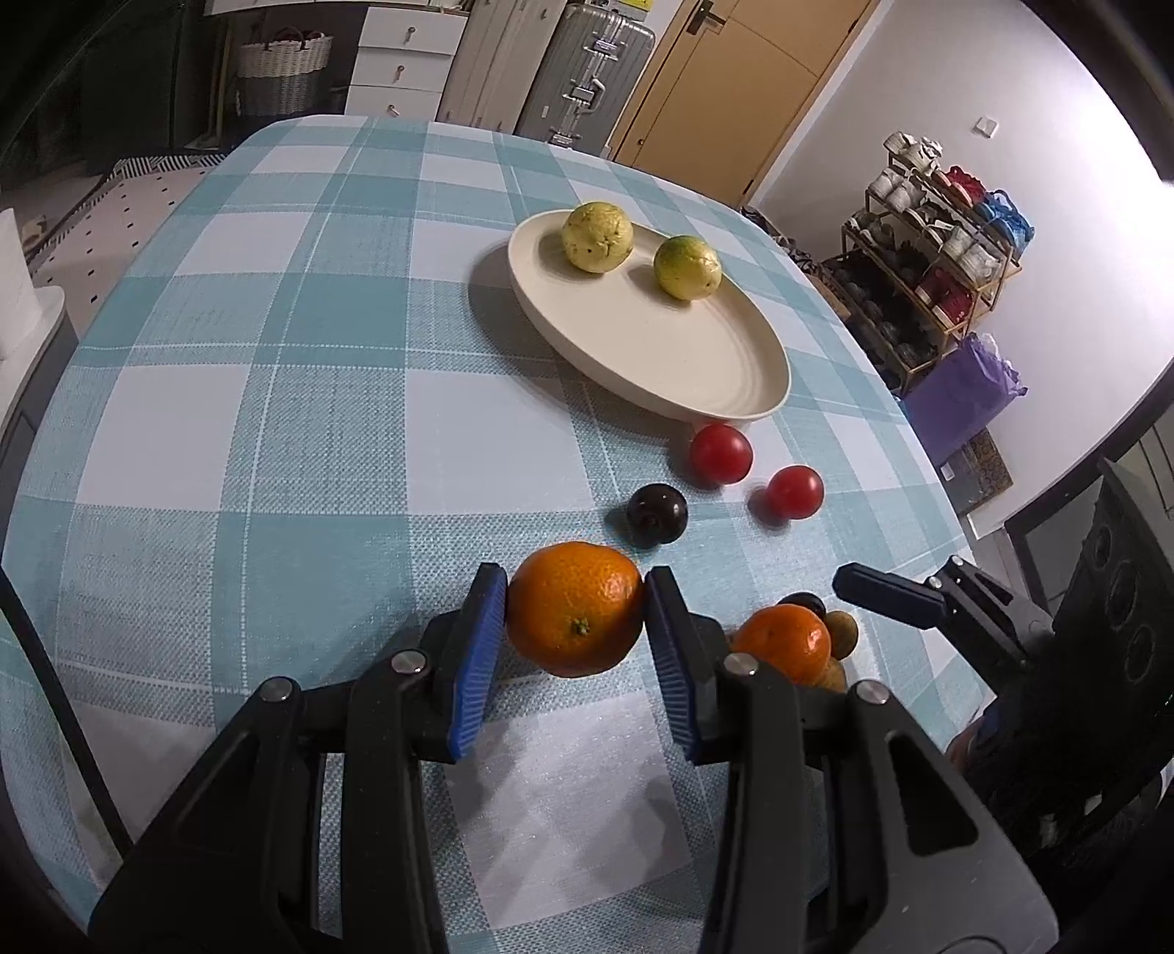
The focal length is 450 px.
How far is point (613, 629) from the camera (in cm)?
11.7
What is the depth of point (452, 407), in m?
0.211
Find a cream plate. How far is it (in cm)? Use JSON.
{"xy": [711, 359], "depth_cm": 31.3}
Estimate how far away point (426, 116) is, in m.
1.347
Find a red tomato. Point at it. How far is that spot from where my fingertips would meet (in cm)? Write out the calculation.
Where the fingertips would meet: at (574, 577), depth: about 13.1 cm
Red tomato: at (719, 452), depth: about 22.7 cm
Ahead = object depth - fingertip depth = 22.7 - 13.1 = 9.6 cm
Right of the fingertips: about 7.5 cm
Down from the fingertips: about -3.8 cm
Straight-line distance = sqrt(ahead^2 + right^2 + down^2) = sqrt(9.6^2 + 7.5^2 + (-3.8)^2) = 12.8 cm
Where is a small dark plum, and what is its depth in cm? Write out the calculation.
Position in the image: (658, 511)
Edge pixels: (628, 521), (687, 506)
Size in the image = sqrt((687 - 628)^2 + (521 - 506)^2) = 61 px
Physical size: about 2.8 cm
Depth = focal length * physical size / size in the image = 450 * 2.8 / 61 = 20.7 cm
